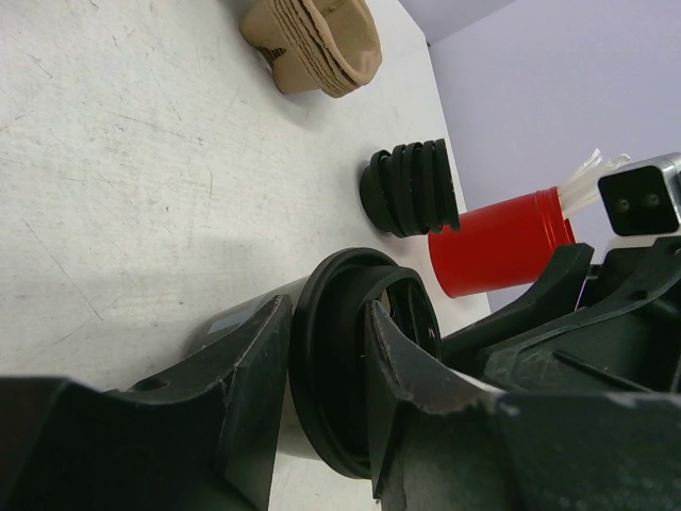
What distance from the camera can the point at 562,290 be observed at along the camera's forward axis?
0.767ft

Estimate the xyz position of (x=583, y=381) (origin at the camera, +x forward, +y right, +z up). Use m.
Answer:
(0.176, 0.104, -0.051)

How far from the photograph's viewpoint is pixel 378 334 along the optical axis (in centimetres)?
11.1

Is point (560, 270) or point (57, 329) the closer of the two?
point (57, 329)

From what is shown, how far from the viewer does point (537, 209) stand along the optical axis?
0.460 metres

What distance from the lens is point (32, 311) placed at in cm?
15.7

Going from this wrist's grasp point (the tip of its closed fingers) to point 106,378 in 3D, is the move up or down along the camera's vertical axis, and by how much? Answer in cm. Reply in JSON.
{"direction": "down", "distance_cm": 3.2}

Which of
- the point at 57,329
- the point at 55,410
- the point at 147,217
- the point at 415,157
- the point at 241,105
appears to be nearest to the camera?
the point at 55,410

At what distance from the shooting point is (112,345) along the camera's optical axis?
0.586 feet

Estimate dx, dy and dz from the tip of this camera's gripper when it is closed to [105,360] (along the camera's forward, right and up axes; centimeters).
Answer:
(2.5, -9.3, -2.5)

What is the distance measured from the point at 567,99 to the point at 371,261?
699 millimetres

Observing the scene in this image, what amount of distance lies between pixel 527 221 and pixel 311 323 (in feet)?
1.291

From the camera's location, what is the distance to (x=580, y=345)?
7.25 inches

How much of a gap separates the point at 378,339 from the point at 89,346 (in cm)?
13.0

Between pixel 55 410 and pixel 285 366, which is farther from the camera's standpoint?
pixel 285 366

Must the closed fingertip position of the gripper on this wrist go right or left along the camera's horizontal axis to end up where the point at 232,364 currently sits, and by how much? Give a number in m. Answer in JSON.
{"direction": "left", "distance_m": 0.017}

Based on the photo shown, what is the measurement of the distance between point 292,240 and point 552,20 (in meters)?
0.718

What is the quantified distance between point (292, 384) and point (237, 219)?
14.3 centimetres

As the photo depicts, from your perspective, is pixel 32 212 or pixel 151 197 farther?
pixel 151 197

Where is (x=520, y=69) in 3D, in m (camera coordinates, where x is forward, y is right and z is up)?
(0.752, 0.331, 0.345)

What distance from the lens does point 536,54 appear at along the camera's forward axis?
29.01 inches

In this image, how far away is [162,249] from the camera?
0.209 metres

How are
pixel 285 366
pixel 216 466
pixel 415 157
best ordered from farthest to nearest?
1. pixel 415 157
2. pixel 285 366
3. pixel 216 466

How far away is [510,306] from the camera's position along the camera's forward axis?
0.759 ft

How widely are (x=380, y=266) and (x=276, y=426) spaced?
7.9 cm

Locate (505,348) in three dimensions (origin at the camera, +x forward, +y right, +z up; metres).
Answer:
(0.178, 0.072, -0.038)

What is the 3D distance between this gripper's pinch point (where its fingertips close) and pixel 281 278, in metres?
0.134
